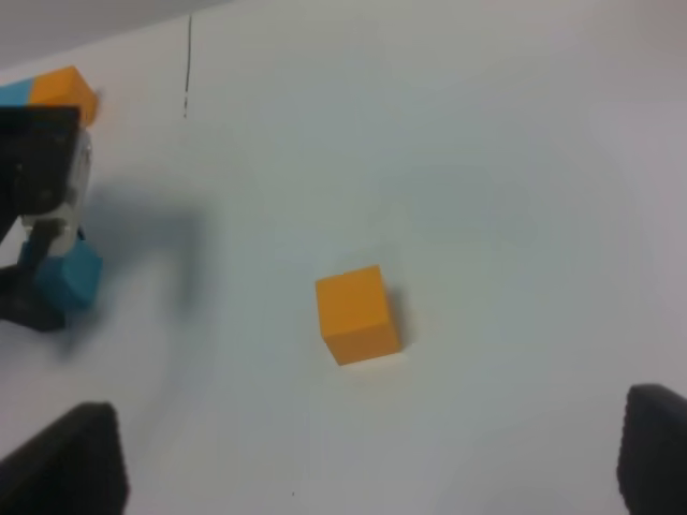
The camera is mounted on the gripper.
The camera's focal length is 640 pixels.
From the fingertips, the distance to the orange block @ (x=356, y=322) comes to 20.1 cm.
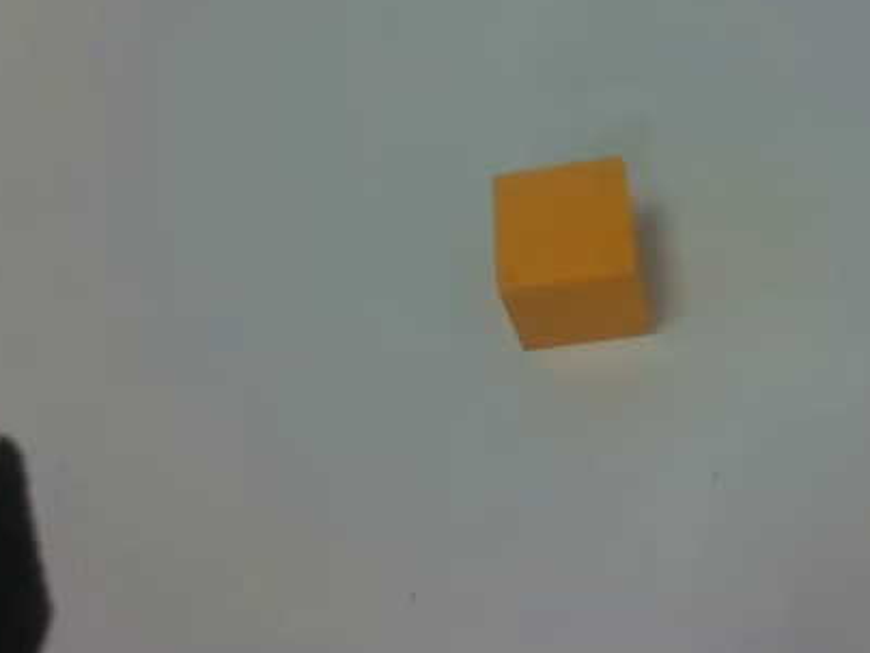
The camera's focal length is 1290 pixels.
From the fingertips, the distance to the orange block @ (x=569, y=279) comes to 20.0 cm.
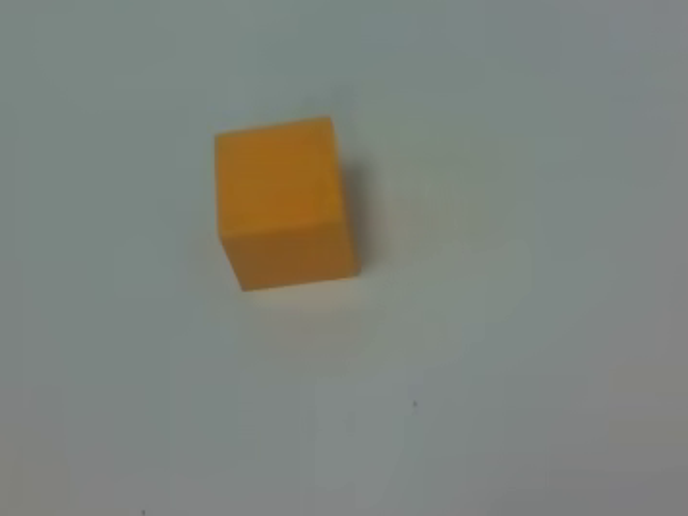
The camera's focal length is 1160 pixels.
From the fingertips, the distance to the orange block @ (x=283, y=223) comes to 20.0 cm.
